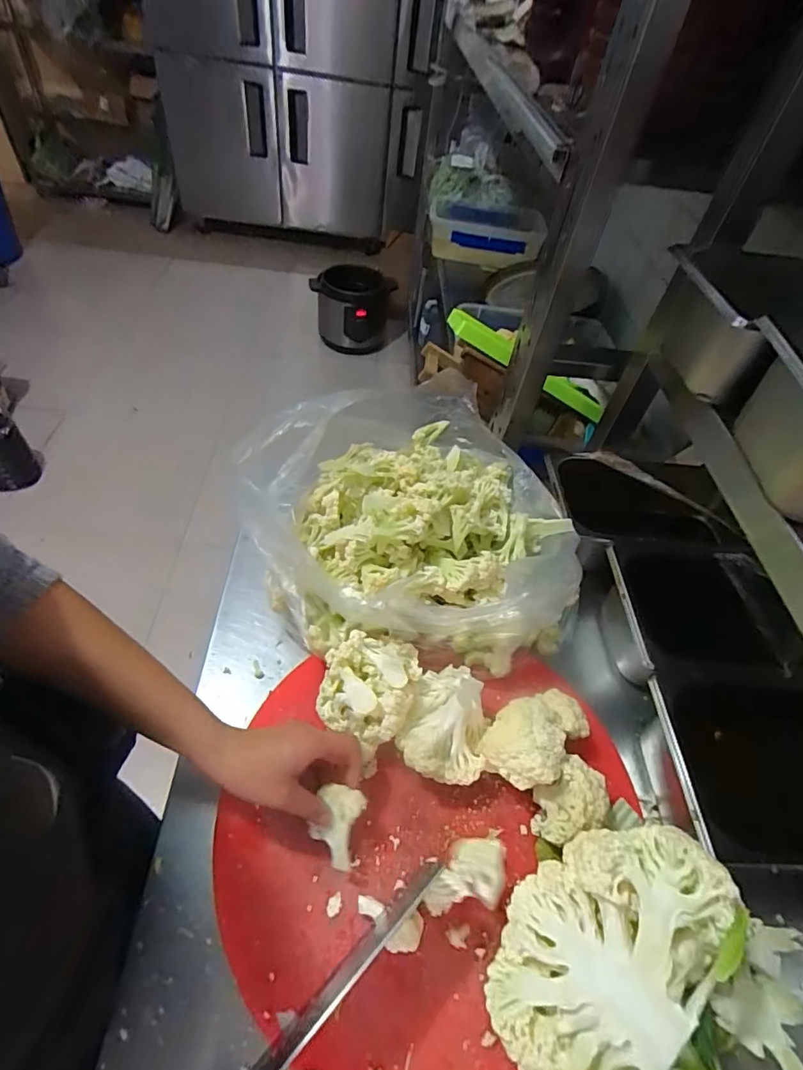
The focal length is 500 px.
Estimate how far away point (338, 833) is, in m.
0.43
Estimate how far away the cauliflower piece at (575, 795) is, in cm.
48.1
